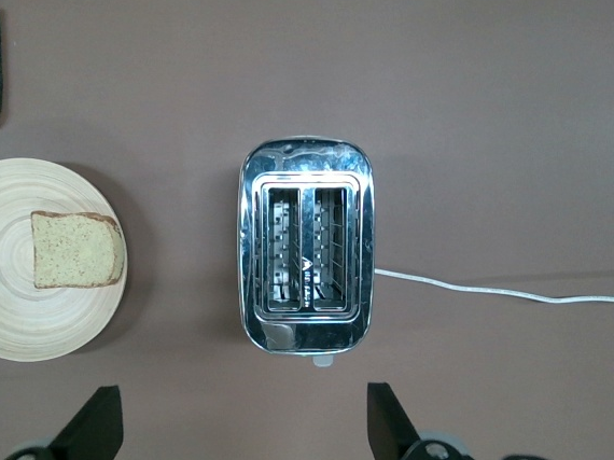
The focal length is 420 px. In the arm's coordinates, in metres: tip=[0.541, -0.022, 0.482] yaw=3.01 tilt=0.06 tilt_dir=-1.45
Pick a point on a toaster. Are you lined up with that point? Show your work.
Toaster: pixel (307, 249)
Where the gripper would land: (263, 275)
Offset right in the image ≈ 0.051 m
Offset up in the image ≈ 0.030 m
Image right, in the arm's axes = (cos(yaw), sin(yaw)) = (cos(3.01), sin(3.01)) = (-0.991, 0.131)
Image up, in the arm's axes = (-sin(yaw), cos(yaw)) = (-0.131, -0.991)
Move = offset right · image right + offset up · image up = 0.051 · (-0.991, 0.131) + 0.030 · (-0.131, -0.991) = (-0.054, -0.023) m
Goal = tip + move = (0.541, -0.022) + (-0.054, -0.023) = (0.487, -0.045) m
Length of the move = √((-0.054)² + (-0.023)²) = 0.059 m
Lined up (within 0.02 m)? 0.059 ≥ 0.02, so no
